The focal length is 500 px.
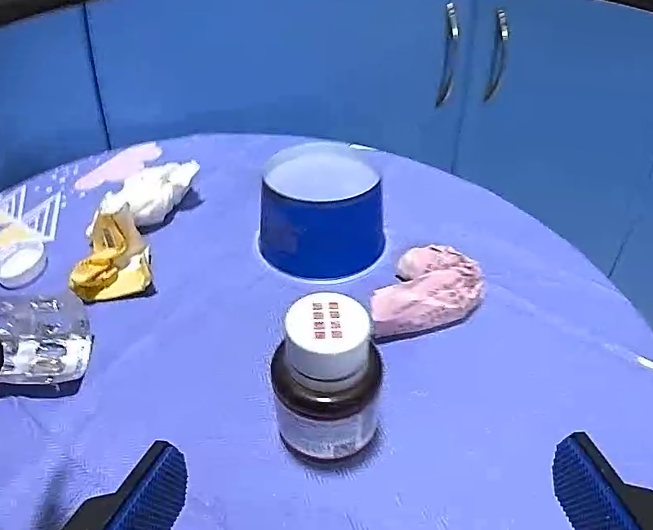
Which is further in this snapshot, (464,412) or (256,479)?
(464,412)

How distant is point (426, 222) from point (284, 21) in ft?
0.78

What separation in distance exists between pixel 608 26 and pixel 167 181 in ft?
1.71

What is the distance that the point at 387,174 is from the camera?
391 mm

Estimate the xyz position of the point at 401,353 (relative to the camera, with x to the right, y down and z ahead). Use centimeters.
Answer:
(3.8, 4.5, 25.2)

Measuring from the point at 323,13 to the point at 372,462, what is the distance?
15.27 inches

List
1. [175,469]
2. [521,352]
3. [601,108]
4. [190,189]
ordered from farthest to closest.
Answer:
1. [601,108]
2. [190,189]
3. [521,352]
4. [175,469]

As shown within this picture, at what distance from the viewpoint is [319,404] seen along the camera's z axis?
17.6cm

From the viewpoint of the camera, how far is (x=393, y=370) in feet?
0.80

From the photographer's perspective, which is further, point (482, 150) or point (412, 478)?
point (482, 150)

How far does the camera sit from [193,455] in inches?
8.11

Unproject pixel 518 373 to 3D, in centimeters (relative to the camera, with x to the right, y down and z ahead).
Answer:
(9.8, 5.5, 24.0)

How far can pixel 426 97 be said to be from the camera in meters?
0.51

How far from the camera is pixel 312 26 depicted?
431mm

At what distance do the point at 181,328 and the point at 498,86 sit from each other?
16.86 inches

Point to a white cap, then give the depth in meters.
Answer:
[326,334], 0.170 meters

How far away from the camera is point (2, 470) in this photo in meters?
0.19

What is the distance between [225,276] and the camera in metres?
0.30
